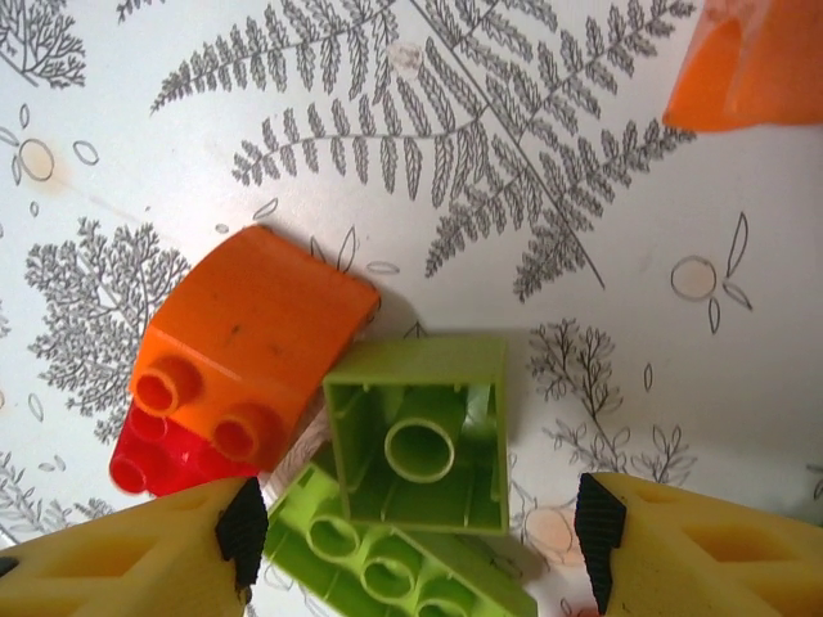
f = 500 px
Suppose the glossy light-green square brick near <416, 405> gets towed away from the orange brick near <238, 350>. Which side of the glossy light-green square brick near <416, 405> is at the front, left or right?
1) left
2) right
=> 2)
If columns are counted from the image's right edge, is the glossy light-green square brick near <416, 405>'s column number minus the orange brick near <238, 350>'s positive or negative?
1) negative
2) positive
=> 1)
